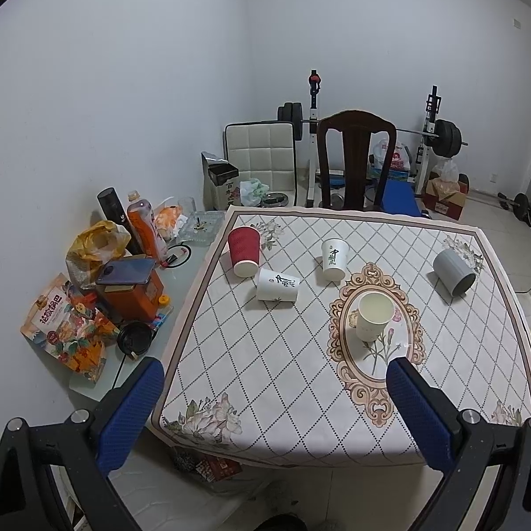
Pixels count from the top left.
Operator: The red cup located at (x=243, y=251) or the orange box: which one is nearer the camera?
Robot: The orange box.
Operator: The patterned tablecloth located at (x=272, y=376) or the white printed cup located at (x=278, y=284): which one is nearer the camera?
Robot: The patterned tablecloth.
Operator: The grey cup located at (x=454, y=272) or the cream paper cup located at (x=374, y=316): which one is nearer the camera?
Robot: The cream paper cup.
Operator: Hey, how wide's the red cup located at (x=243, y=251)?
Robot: About 7.5 centimetres.
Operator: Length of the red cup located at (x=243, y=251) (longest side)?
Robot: About 13.0 centimetres.
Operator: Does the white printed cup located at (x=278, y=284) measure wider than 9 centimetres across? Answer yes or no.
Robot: No.
